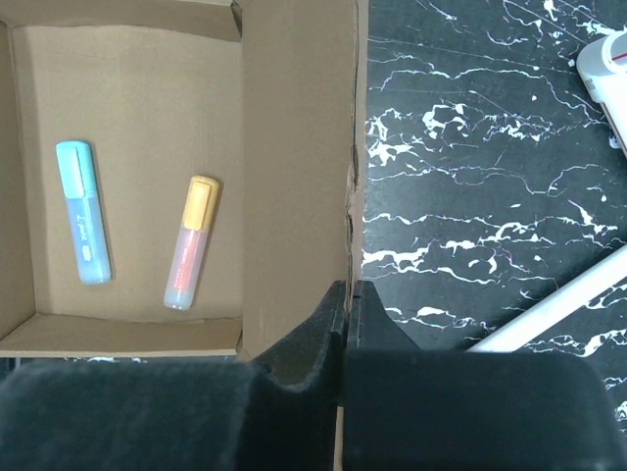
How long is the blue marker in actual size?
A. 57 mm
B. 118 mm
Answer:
B
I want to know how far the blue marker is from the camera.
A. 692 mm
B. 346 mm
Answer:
B
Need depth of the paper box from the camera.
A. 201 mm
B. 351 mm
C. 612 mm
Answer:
B
